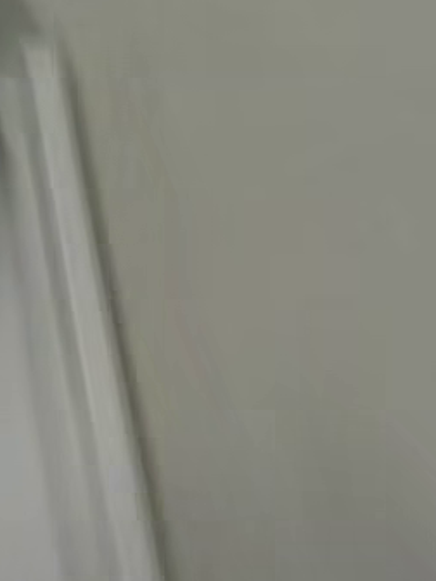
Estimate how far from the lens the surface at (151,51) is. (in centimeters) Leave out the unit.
36.8

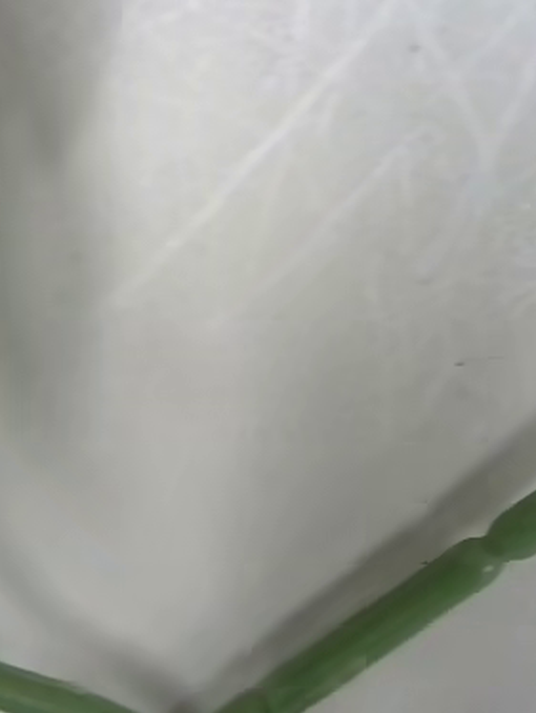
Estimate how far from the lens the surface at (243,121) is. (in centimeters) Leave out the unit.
7.2

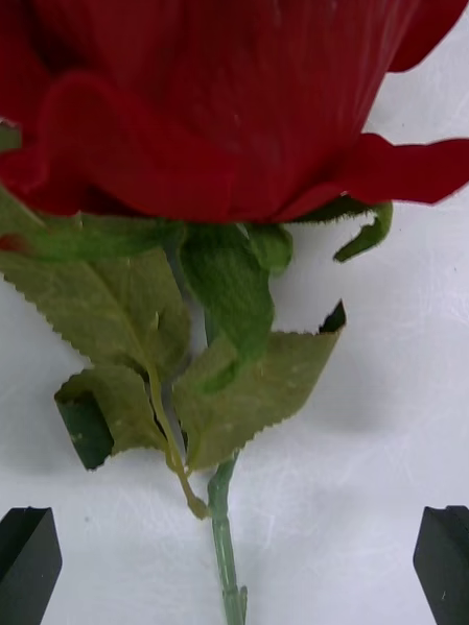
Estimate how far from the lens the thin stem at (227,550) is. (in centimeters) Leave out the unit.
13.1

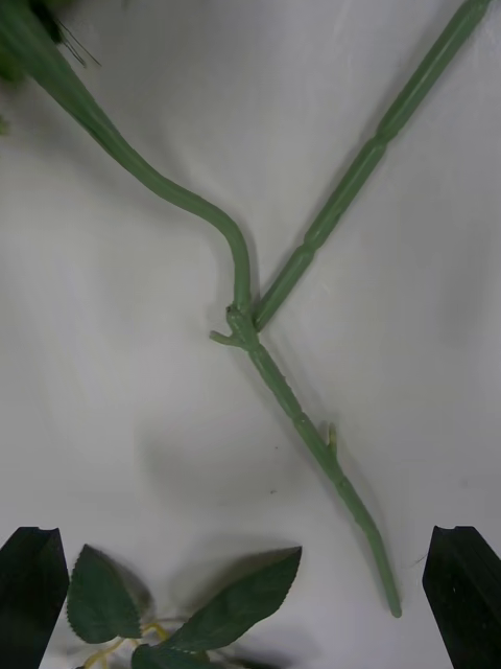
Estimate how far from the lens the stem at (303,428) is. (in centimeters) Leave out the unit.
14.1

